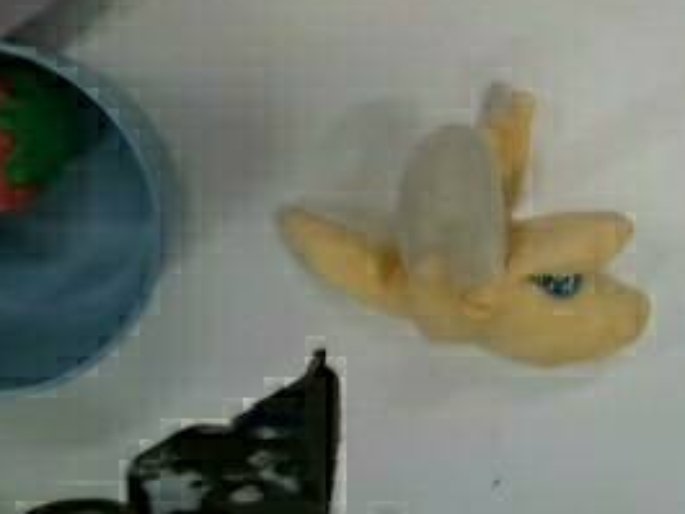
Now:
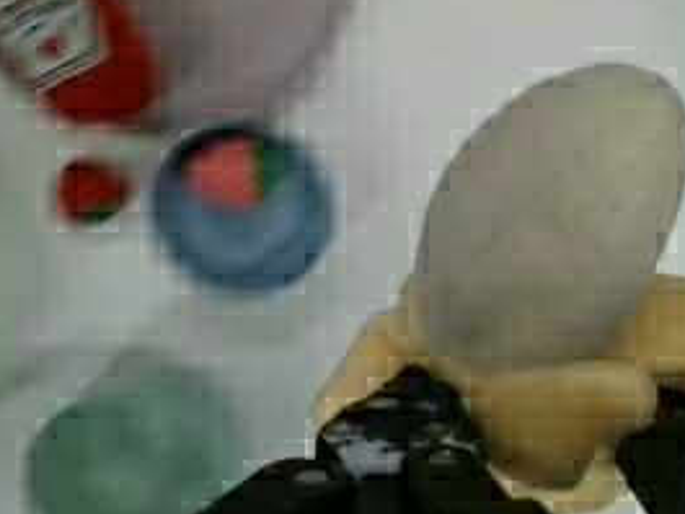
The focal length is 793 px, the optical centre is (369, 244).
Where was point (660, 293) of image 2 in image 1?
moved
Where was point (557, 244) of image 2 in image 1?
moved
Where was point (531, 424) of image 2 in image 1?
moved
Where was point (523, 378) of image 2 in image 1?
moved
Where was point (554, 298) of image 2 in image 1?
moved
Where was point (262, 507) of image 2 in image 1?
on the gripper
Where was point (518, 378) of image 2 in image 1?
moved
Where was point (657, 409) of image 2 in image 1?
on the gripper
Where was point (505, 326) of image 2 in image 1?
moved
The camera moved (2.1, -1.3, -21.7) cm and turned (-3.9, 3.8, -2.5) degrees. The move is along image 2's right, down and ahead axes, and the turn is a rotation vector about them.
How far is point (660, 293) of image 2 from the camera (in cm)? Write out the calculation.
Same point in image 1: it moved, so can't triangulate
Depth ≈ 14.9 cm
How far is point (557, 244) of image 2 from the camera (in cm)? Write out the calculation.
Same point in image 1: it moved, so can't triangulate
Depth ≈ 13.7 cm
